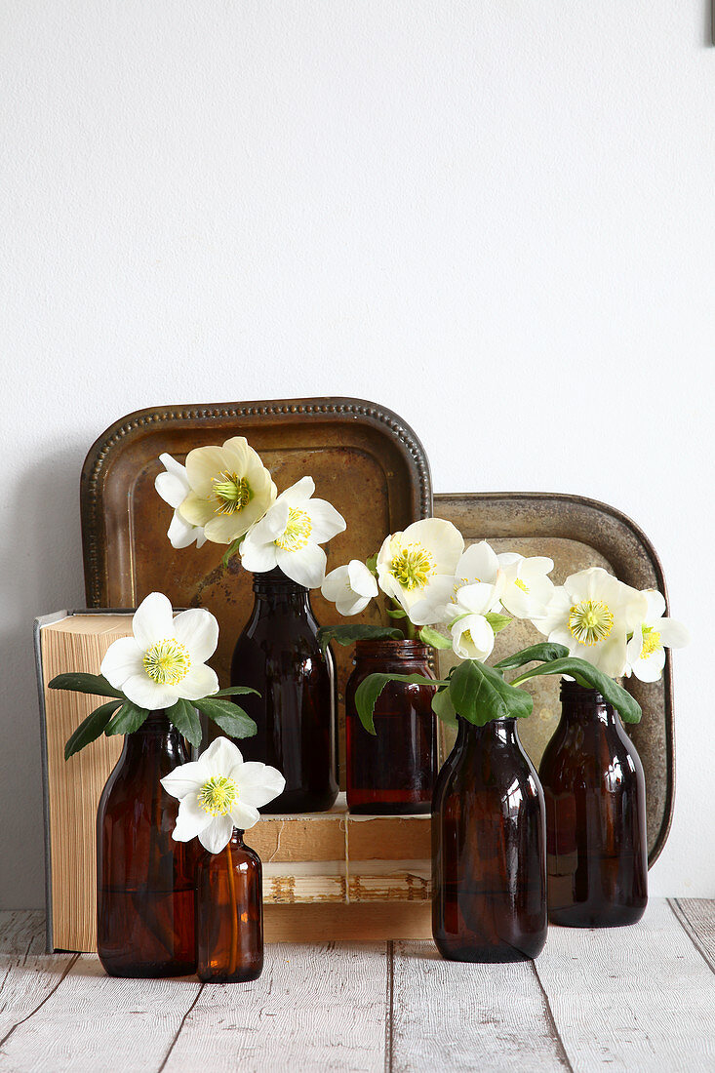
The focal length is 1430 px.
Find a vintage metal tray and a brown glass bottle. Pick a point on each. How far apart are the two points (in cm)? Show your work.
Vintage metal tray: pixel (291, 450), depth ≈ 108.4 cm
Brown glass bottle: pixel (144, 861), depth ≈ 89.0 cm
Offset in the image plane ≈ 28.1 cm
Depth offset = 108.4 - 89.0 = 19.4 cm
Straight-line distance = √(offset in the image plane² + depth offset²) = √(28.1² + 19.4²) = 34.1 cm
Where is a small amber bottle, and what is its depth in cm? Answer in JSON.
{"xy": [230, 913], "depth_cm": 86.5}
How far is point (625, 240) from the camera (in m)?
1.10
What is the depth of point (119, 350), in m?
1.11
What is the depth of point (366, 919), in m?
0.95
